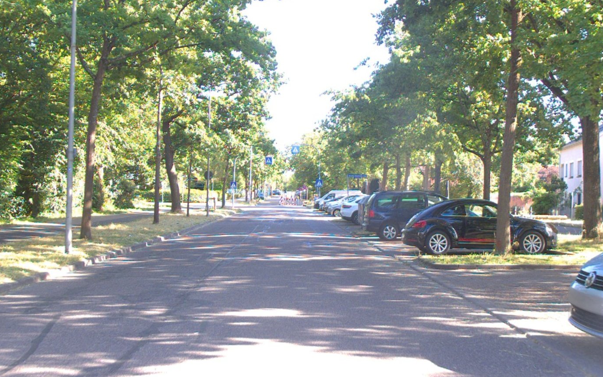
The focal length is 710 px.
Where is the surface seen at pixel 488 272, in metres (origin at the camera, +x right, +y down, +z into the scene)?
(3.87, 1.66, 14.61)

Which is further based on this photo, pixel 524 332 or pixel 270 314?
pixel 270 314

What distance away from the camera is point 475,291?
37.5ft

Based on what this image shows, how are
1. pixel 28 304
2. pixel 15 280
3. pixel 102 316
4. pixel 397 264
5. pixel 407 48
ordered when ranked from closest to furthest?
pixel 102 316 → pixel 28 304 → pixel 15 280 → pixel 397 264 → pixel 407 48

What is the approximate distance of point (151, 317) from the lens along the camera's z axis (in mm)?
9032

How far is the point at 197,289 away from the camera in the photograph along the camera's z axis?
39.1 ft

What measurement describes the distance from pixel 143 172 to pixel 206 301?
176 feet

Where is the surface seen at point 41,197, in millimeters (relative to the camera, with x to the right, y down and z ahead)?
(-13497, 453, 36738)

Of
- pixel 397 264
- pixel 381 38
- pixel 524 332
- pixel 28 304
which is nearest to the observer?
pixel 524 332

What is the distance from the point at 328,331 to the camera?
7988 millimetres

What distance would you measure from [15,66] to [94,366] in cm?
1869

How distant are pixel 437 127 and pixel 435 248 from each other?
11.9 meters

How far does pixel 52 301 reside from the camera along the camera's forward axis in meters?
10.7

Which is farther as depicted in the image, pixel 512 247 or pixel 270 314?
pixel 512 247

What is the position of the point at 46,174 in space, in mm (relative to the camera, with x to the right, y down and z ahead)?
(-13139, -666, 36491)

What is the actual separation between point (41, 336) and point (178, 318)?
1737 millimetres

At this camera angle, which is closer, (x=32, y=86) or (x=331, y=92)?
(x=32, y=86)

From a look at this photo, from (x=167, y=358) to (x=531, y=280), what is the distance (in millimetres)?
8772

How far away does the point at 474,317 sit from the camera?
9.02 metres

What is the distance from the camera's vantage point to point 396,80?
31.2 metres

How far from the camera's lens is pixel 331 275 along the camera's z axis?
13677 mm

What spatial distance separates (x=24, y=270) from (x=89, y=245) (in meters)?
6.22

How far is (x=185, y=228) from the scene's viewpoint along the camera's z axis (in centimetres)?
3292
